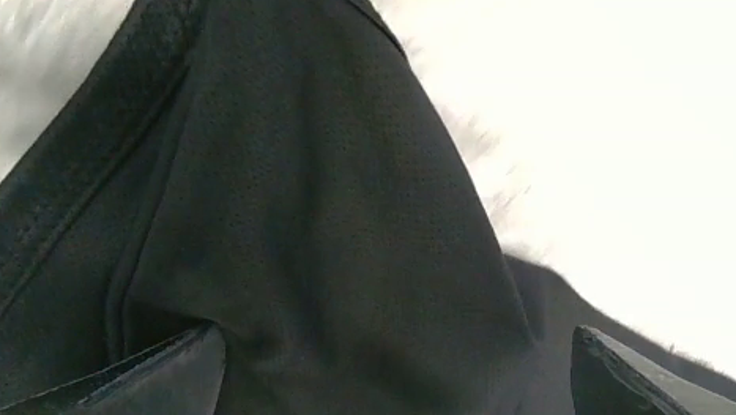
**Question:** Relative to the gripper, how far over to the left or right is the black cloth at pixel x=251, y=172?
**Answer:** 3.0 cm to the left

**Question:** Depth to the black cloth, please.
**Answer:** Approximately 13.4 cm

